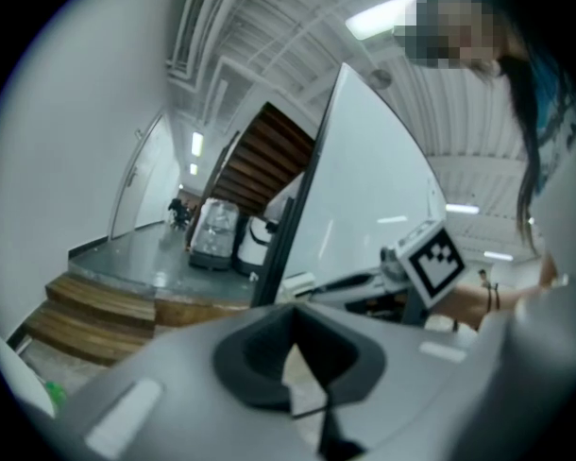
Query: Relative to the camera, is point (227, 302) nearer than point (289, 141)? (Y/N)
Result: Y.
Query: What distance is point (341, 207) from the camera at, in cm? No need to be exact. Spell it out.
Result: Thirty-one centimetres.
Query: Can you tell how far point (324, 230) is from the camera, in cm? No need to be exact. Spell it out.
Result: Twenty-nine centimetres.
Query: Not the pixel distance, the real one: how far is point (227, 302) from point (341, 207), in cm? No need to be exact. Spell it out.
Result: One hundred fifty-two centimetres.
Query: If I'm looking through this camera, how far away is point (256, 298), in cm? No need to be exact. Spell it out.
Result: Twenty-four centimetres.
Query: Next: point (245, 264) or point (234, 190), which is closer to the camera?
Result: Point (245, 264).
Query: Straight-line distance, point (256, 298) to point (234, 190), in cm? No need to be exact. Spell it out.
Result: Two hundred ninety-seven centimetres.
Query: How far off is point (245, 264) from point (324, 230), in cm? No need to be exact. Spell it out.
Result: Two hundred seventeen centimetres.
